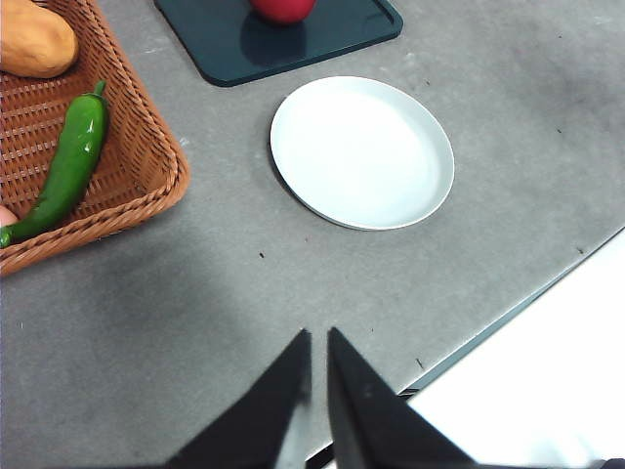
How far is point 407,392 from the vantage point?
0.351 m

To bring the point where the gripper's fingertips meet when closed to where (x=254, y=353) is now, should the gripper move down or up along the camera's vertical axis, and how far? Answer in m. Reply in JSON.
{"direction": "down", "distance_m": 0.061}

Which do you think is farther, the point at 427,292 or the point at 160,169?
the point at 427,292

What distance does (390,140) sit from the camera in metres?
0.463

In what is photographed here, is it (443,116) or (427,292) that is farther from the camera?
(443,116)

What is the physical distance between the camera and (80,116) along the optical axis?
0.360 meters

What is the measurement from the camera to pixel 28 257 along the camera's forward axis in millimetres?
286

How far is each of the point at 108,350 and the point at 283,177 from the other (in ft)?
0.653

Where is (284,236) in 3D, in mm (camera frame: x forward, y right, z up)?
(392, -31, -2)

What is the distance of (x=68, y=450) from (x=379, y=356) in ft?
0.744

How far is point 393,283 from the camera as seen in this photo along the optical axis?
39.1 centimetres

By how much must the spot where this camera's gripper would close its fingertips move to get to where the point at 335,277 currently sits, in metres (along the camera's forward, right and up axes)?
(0.260, 0.013, -0.007)

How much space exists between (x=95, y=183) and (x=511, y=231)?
38.6 cm

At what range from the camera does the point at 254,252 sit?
1.246 feet

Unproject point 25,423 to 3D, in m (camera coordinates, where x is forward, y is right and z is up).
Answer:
(0.292, -0.194, -0.124)

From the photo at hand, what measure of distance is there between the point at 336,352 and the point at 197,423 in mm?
248

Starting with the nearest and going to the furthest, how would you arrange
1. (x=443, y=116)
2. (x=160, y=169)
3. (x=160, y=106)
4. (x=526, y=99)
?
1. (x=160, y=169)
2. (x=160, y=106)
3. (x=443, y=116)
4. (x=526, y=99)

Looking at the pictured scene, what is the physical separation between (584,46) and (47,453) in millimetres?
754

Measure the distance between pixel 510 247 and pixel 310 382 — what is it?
37.4cm

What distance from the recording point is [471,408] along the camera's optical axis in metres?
0.352

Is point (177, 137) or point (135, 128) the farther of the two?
point (177, 137)

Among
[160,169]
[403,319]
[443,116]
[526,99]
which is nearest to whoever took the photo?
[160,169]

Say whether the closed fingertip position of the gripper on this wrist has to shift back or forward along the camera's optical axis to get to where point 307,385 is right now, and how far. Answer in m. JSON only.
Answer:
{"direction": "back", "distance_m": 0.021}

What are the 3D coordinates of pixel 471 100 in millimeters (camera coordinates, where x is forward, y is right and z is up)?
(522, 177, 158)

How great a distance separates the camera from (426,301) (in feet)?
1.276

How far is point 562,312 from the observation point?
1.346 ft

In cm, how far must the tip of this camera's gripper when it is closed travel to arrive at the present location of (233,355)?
23.3
